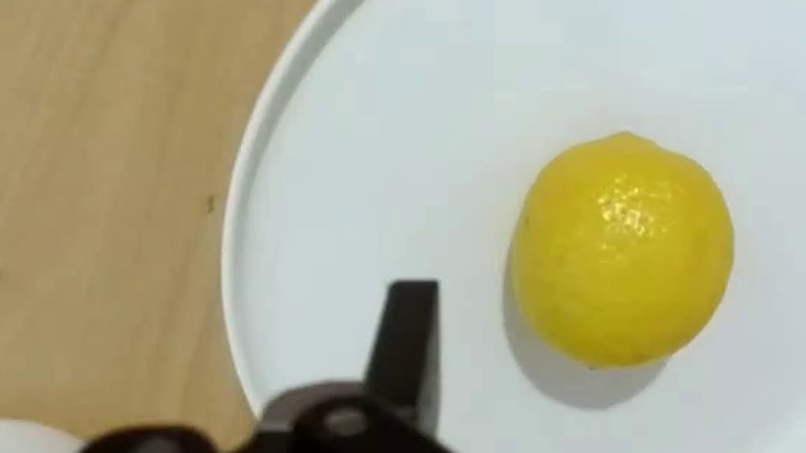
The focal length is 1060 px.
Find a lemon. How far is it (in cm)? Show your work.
Pixel: (620, 254)
Endpoints: (575, 357), (666, 150)
Apparent span = sqrt((666 - 575)^2 + (357 - 150)^2) = 226 px
Real span: about 6.9 cm
Distance from the camera = focal length * real span / apparent span = 1060 * 6.9 / 226 = 32.4 cm
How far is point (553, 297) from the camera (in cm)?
31.7
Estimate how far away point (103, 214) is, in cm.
30.8
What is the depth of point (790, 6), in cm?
34.7
